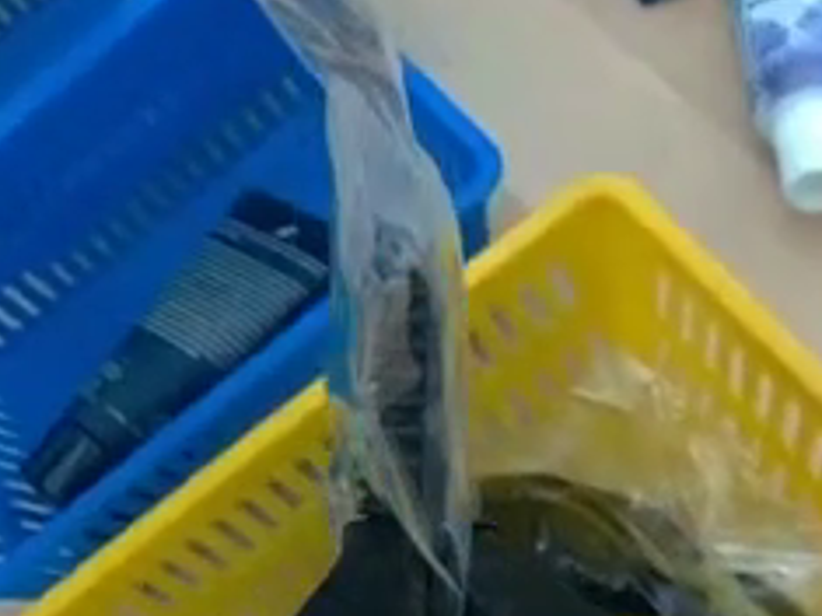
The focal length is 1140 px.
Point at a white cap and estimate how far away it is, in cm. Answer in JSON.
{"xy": [816, 120], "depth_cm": 23.7}
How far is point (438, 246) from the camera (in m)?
0.11
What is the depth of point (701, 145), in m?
0.27
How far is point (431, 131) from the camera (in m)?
0.24
